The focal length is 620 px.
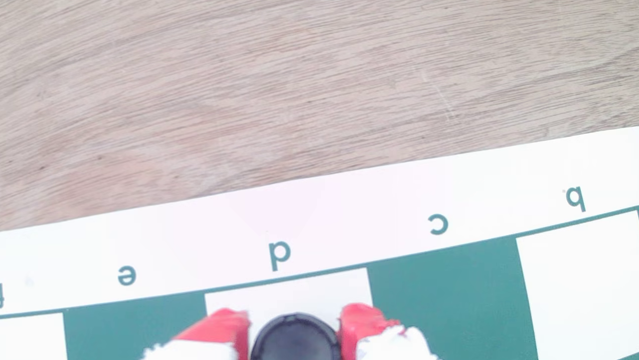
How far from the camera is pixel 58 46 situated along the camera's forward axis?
0.164 meters

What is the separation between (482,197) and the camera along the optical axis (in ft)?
0.476

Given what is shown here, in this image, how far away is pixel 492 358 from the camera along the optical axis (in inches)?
5.22

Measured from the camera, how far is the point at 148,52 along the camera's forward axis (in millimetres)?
162

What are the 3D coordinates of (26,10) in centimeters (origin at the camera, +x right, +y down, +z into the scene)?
(-9.2, -5.5, 17.0)

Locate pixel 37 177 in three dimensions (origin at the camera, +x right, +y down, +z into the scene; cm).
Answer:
(-7.5, -0.1, 15.1)

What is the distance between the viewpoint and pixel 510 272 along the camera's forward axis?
0.456ft

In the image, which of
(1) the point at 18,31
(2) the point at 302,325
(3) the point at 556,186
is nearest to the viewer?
(2) the point at 302,325

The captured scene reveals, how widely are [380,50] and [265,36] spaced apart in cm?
3.1

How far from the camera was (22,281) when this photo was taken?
0.464ft

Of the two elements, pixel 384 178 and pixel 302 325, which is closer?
pixel 302 325

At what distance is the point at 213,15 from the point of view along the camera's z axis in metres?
0.165

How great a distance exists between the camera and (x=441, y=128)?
0.152 meters

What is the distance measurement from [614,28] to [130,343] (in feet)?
0.533

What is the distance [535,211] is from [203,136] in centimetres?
8.5

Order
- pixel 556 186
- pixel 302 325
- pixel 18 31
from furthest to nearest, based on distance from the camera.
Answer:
pixel 18 31, pixel 556 186, pixel 302 325

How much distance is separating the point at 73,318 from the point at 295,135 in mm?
72

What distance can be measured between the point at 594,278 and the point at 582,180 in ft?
0.084

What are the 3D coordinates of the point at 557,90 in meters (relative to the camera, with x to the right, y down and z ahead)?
(0.065, -0.025, 0.155)

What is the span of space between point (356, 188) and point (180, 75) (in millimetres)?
56

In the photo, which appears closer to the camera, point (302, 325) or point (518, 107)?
point (302, 325)

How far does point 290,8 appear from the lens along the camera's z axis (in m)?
0.165
